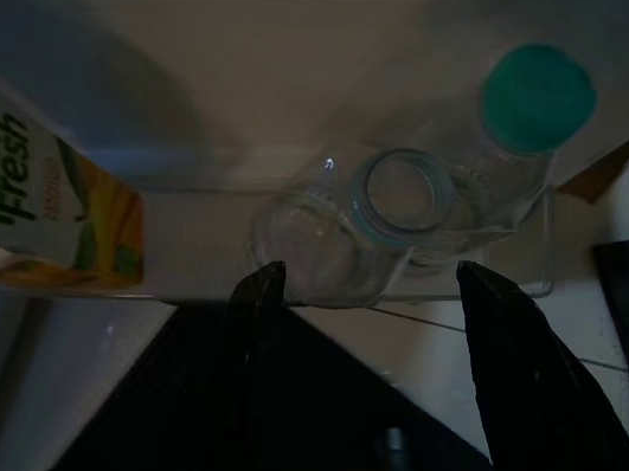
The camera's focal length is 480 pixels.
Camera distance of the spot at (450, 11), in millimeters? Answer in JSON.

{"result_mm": 214}

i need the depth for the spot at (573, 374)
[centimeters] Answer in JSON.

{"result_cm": 7.2}

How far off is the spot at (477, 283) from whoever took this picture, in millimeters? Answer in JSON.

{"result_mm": 95}

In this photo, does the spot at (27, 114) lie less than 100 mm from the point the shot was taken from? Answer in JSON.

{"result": false}

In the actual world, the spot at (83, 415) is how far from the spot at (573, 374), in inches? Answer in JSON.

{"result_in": 26.3}

